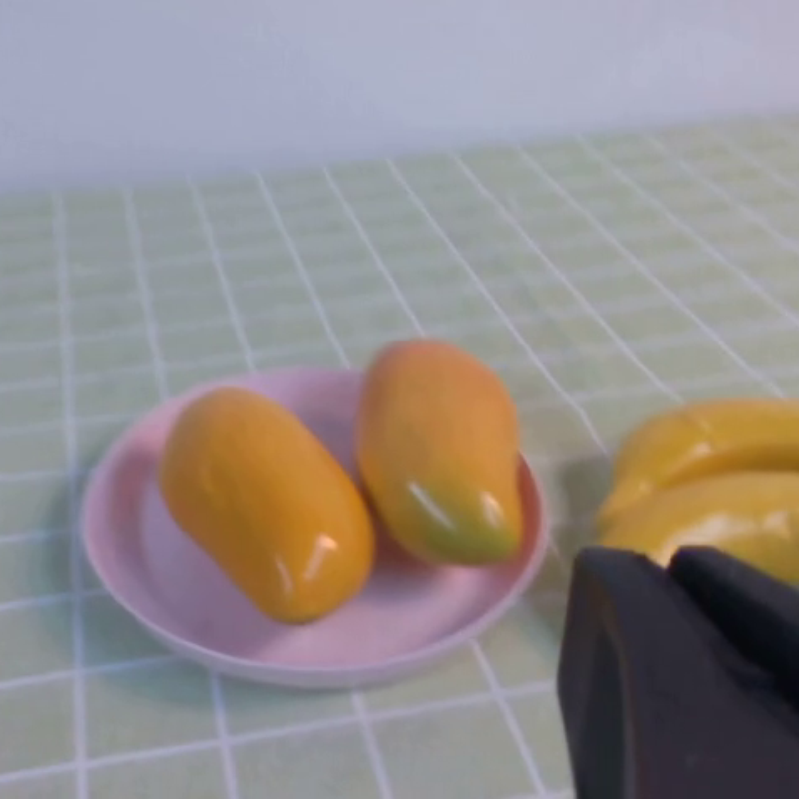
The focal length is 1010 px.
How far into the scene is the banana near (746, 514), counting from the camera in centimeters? 37.0cm
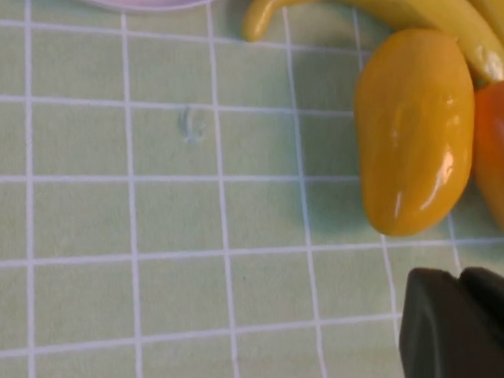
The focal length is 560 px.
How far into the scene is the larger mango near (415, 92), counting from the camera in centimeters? 29.3cm
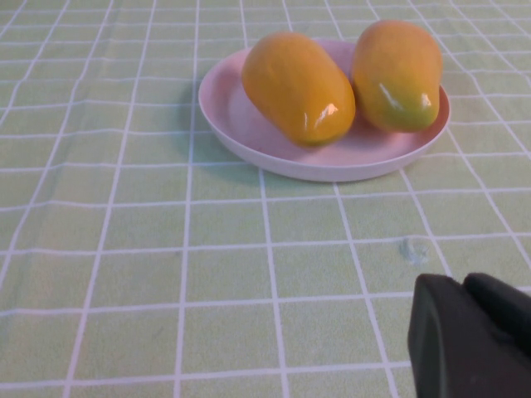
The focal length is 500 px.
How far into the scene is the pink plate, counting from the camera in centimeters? 35.5cm
